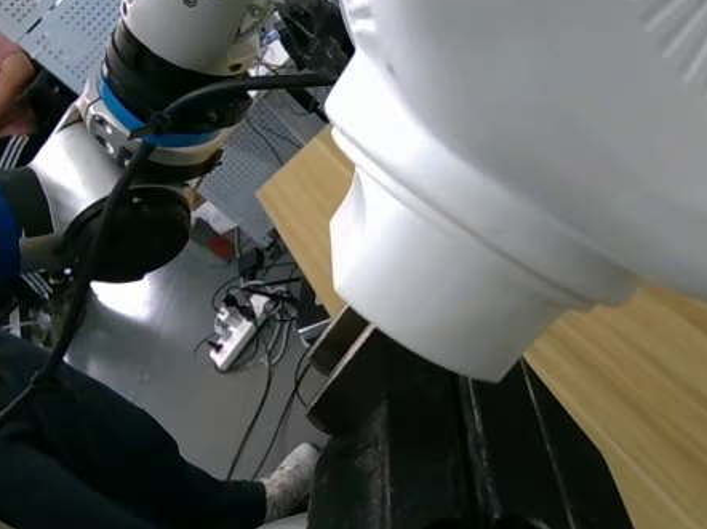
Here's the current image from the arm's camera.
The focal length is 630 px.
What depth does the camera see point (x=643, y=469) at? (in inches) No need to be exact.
Approximately 13 inches
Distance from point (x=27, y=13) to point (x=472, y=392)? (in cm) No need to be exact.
Approximately 143 centimetres
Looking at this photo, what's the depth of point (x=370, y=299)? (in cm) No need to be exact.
Approximately 7 centimetres
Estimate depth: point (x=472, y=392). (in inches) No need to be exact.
Approximately 3 inches
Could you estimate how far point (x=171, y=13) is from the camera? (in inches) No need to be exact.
Approximately 10 inches
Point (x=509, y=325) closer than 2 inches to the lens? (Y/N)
N
